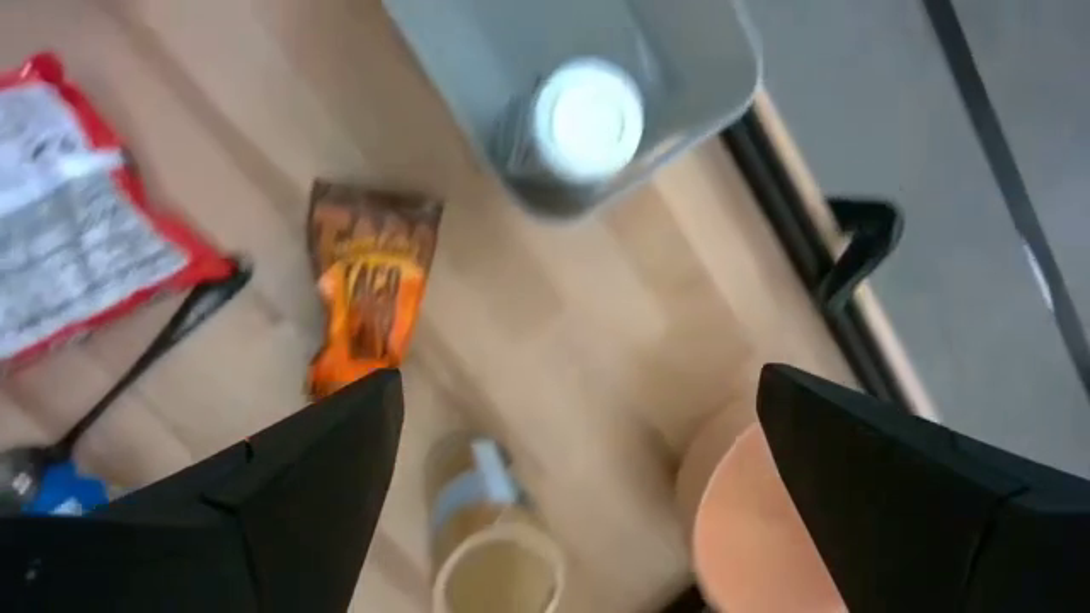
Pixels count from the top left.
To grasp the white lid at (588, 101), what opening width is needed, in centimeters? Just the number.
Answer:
4
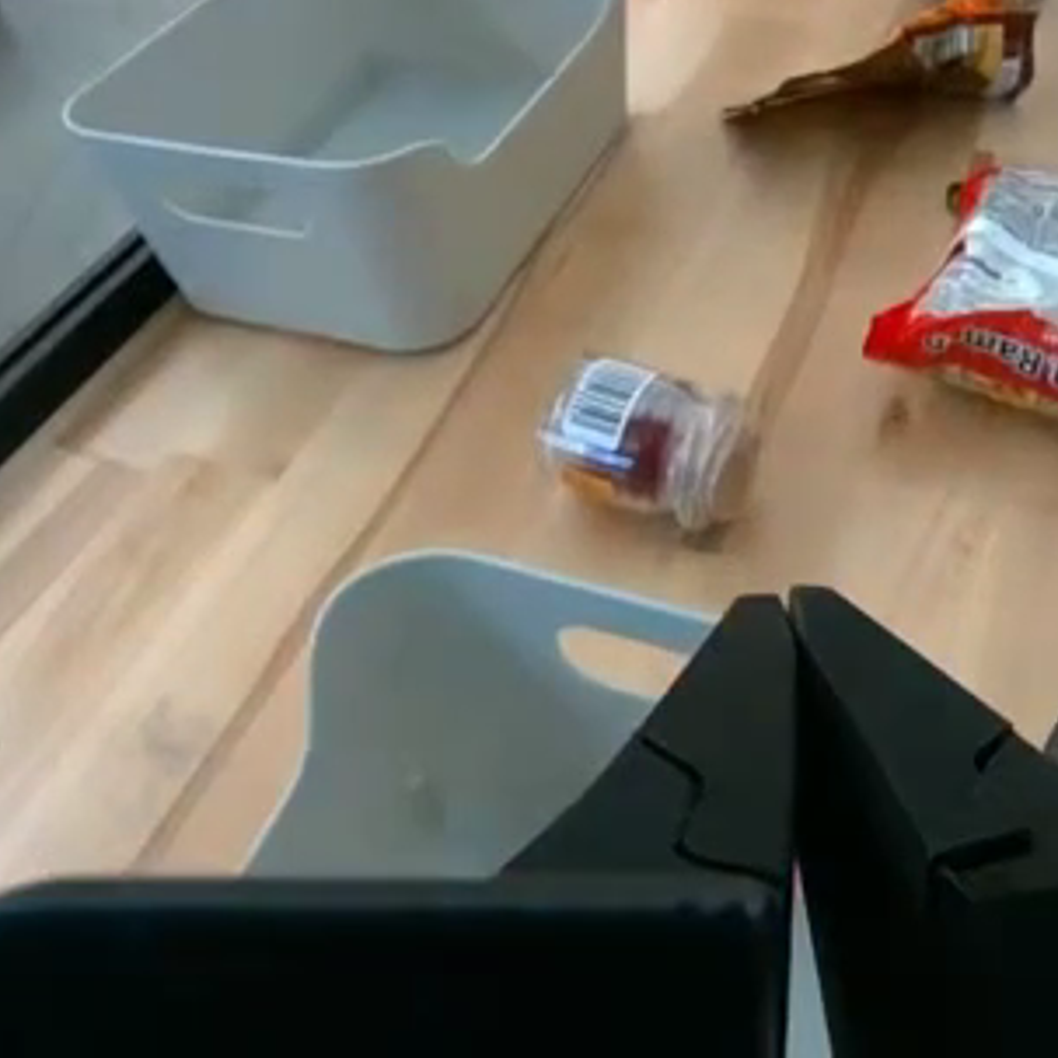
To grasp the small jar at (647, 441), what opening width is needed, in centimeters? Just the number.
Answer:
4
